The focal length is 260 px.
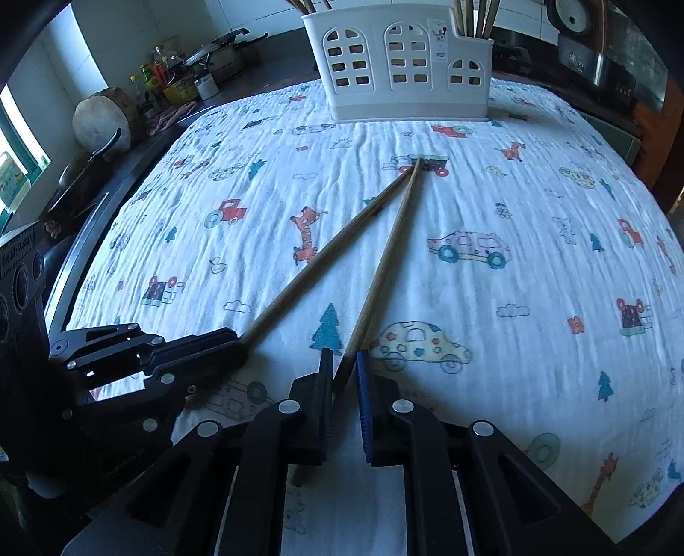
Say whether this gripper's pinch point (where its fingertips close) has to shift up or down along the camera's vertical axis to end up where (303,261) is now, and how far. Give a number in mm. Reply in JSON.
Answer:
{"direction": "up", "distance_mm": 55}

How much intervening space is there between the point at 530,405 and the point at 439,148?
21.5 cm

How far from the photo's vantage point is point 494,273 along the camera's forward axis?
13.7 cm

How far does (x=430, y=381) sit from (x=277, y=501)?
3.63 inches

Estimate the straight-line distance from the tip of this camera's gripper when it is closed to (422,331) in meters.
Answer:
0.044

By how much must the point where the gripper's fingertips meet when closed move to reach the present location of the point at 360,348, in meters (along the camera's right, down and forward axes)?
(0.009, -0.008, 0.003)

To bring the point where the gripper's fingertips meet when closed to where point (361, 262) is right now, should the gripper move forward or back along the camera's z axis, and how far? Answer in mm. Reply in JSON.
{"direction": "forward", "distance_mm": 30}

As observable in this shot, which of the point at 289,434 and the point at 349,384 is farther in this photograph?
the point at 349,384

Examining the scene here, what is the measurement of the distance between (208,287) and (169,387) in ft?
0.302

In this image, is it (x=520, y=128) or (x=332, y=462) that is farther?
(x=520, y=128)

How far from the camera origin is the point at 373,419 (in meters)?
0.075

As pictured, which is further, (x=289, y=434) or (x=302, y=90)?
(x=302, y=90)

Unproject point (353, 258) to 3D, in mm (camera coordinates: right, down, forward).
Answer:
(8, -20, 161)

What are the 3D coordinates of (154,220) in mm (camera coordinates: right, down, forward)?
(-218, -83, 243)

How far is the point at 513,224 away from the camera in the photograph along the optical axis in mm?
150

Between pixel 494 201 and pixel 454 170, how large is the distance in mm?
44

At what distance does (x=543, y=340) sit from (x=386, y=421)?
0.345 feet

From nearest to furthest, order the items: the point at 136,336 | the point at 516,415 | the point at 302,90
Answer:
the point at 516,415 → the point at 136,336 → the point at 302,90

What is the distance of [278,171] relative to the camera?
0.742 ft

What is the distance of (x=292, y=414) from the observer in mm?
75

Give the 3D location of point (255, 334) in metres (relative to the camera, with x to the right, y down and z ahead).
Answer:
(-0.050, 0.025, 0.148)

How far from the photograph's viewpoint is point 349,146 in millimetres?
226

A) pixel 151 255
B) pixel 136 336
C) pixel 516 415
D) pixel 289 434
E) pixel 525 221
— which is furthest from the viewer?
pixel 151 255

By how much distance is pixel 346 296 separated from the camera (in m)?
0.150

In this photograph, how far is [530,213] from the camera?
0.152 meters

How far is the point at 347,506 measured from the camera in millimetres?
95

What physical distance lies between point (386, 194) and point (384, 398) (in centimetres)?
14.4
